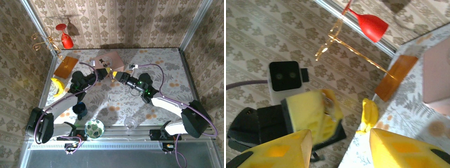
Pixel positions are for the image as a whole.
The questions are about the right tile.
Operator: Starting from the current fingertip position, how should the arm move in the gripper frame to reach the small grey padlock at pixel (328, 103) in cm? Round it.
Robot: left: 1 cm, then up: 1 cm, then forward: 3 cm
